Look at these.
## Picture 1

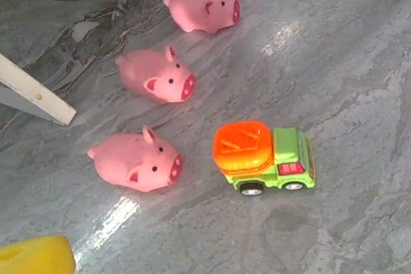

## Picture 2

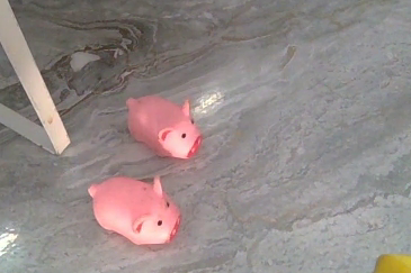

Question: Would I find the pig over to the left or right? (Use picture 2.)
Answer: left

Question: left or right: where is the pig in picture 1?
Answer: left

